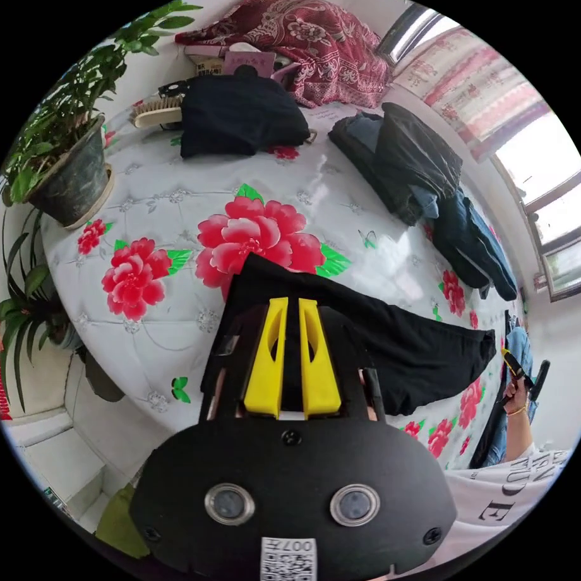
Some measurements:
The point at x=393, y=161 sits 277mm from the camera.
Comparing the point at x=209, y=316 with the point at x=359, y=308, the object at greater depth is the point at x=359, y=308.
From the viewpoint of this photo, the point at x=165, y=337 is 196mm away.
Comparing how far the point at x=411, y=252 and the point at x=213, y=255 are from the camera, the farther is the point at x=411, y=252.
Relative to the camera, the point at x=173, y=300 sits at a depth of 213mm.
As the crow flies, the point at x=213, y=255 to the point at x=411, y=252 is 408mm.
